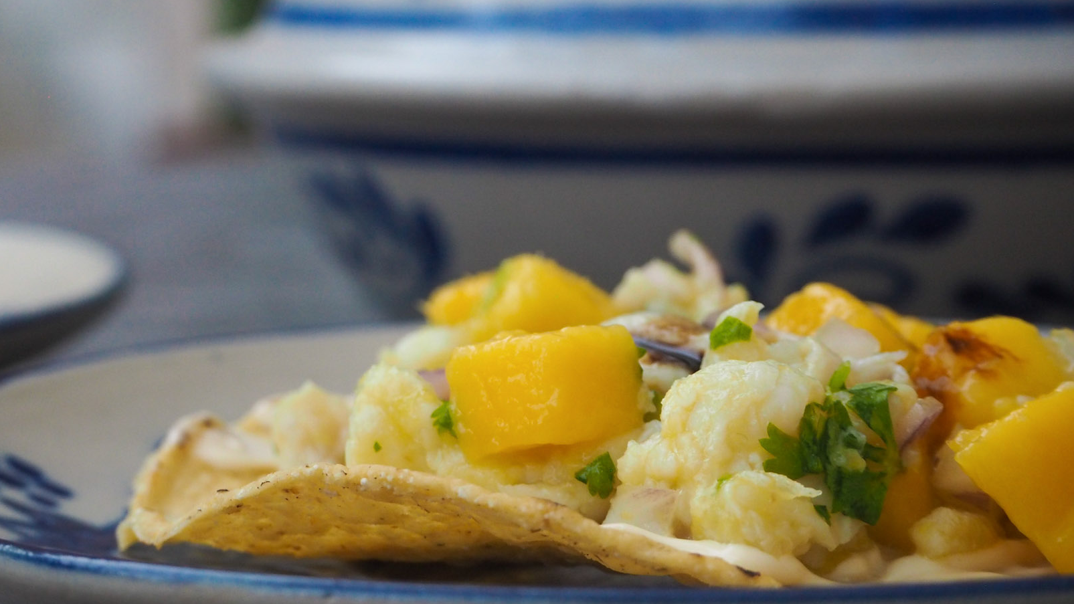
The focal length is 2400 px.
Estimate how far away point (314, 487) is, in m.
0.260
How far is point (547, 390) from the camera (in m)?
0.265
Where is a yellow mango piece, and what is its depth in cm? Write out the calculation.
Location: (544, 389)
Edge pixels: (452, 404), (640, 373)
Size in pixels = sqrt((640 - 452)^2 + (404 - 373)^2) = 191 px
Physical size: about 2.1 cm
Depth = focal length * physical size / size in pixels = 2400 * 2.1 / 191 = 26.4 cm
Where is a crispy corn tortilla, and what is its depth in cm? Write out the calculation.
Location: (374, 516)
Edge pixels: (138, 484), (775, 580)
Size in pixels = sqrt((775 - 138)^2 + (580 - 484)^2) = 644 px
Physical size: about 7.2 cm
Depth = focal length * physical size / size in pixels = 2400 * 7.2 / 644 = 26.8 cm
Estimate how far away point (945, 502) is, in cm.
26.7
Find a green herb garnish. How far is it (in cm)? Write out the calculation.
Location: (842, 448)
Edge pixels: (767, 431), (900, 463)
Size in pixels = sqrt((900 - 767)^2 + (463 - 431)^2) = 137 px
Physical size: about 1.5 cm
Depth = focal length * physical size / size in pixels = 2400 * 1.5 / 137 = 26.3 cm
